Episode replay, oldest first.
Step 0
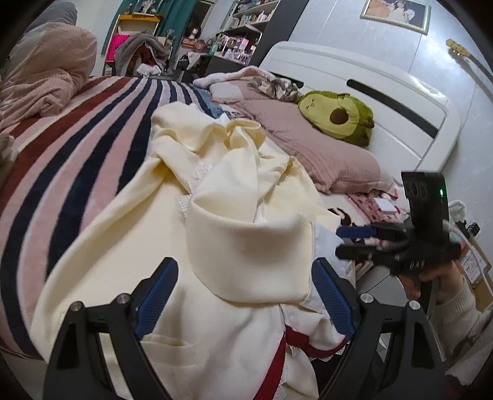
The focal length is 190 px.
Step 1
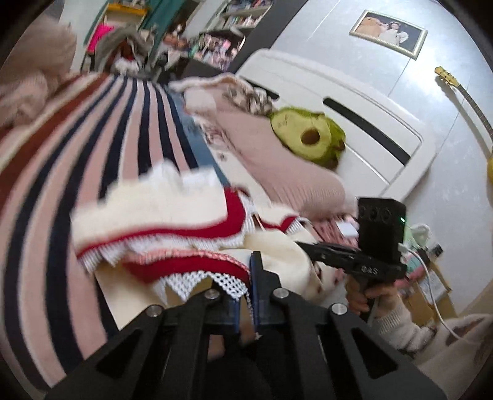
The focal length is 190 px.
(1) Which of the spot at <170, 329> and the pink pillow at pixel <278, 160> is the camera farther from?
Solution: The pink pillow at pixel <278, 160> is further.
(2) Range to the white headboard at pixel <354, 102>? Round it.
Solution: Its depth is about 72 cm.
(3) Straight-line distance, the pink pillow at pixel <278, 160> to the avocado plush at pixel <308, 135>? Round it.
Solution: 26 cm or so.
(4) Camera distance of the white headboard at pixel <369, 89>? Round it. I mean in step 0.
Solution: 63 cm or so.
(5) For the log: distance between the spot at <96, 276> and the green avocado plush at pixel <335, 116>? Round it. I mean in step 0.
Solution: Roughly 85 cm in a straight line.
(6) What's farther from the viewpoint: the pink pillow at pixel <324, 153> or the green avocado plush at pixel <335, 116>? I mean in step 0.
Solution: It would be the green avocado plush.
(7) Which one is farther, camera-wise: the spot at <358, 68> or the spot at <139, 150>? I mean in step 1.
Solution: The spot at <358, 68> is deeper.
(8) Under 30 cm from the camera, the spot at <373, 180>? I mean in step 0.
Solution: No.
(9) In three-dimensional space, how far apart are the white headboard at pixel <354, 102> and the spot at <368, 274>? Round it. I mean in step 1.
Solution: Approximately 91 cm.
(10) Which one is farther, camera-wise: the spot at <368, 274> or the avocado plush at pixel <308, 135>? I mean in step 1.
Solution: The avocado plush at pixel <308, 135> is the farther one.
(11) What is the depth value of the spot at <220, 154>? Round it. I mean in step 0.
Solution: Around 28 cm.
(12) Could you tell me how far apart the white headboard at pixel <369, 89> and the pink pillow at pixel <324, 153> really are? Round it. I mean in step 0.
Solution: About 63 cm, straight-line.
